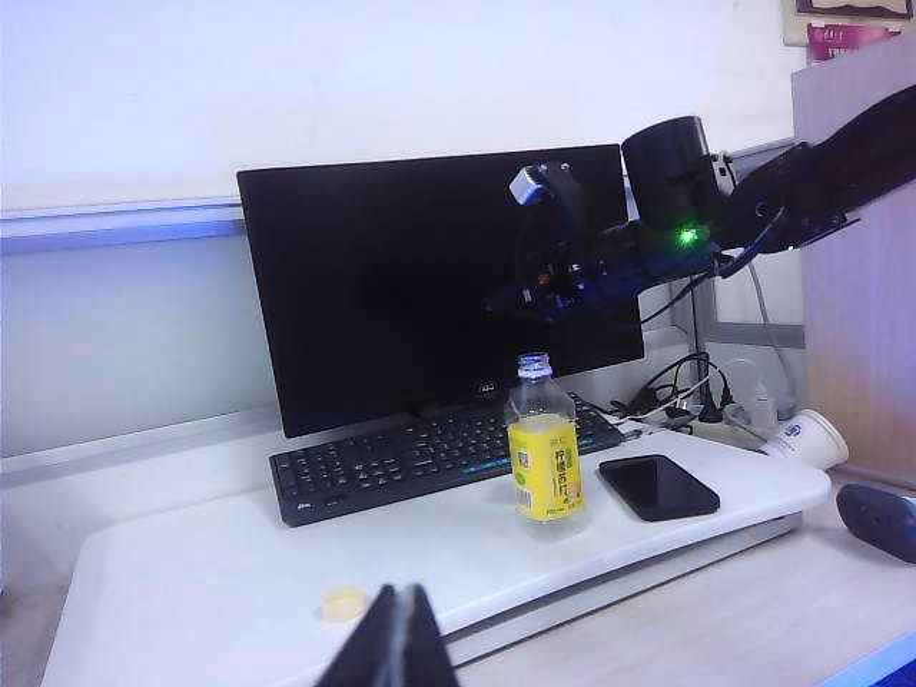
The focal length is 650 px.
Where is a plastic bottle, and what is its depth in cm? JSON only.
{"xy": [538, 408], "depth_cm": 60.6}
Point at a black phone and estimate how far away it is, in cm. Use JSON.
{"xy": [656, 487], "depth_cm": 69.0}
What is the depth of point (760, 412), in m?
0.968
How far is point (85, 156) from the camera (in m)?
0.808
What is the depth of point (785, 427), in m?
0.810
